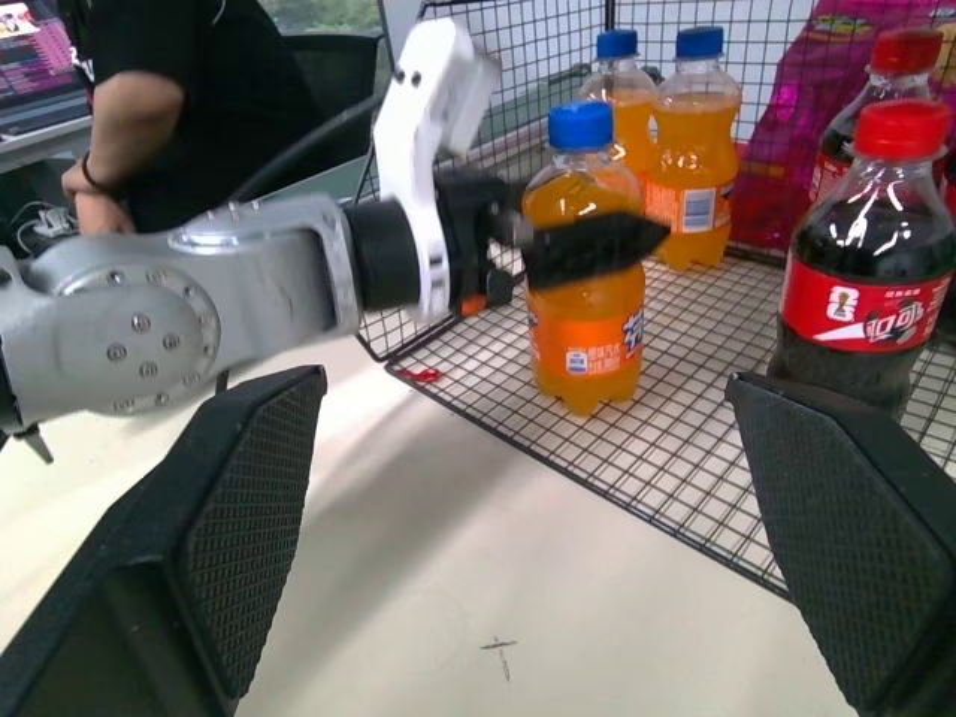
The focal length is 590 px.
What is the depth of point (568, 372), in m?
0.321
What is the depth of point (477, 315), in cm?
43.7
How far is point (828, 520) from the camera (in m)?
0.073
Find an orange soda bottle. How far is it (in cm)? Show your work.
Position in the image: (692, 175)
Opposite edges: (657, 145), (735, 151)
Apparent size = sqrt((735 - 657)**2 + (151 - 145)**2) = 78 px
Actual size ~ 5.3 cm
Distance from the camera = focal length * actual size / apparent size = 590 * 5.3 / 78 = 40.1 cm
